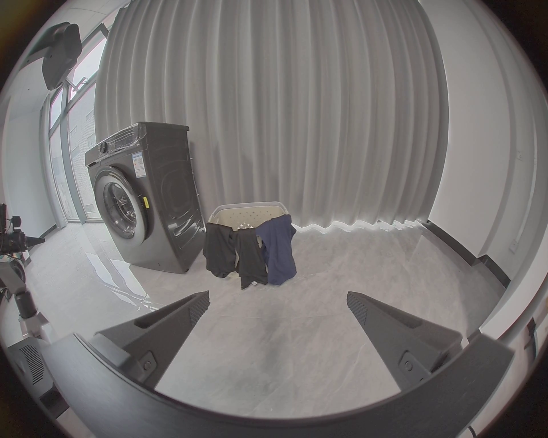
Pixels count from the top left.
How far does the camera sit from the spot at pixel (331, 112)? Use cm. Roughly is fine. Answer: I'd estimate 85 cm.
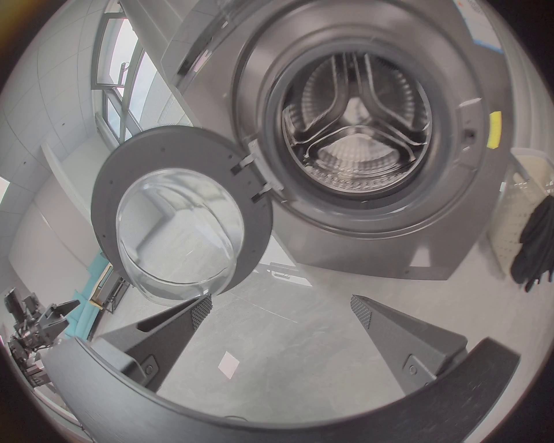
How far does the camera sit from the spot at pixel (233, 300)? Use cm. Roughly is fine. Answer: I'd estimate 69 cm.
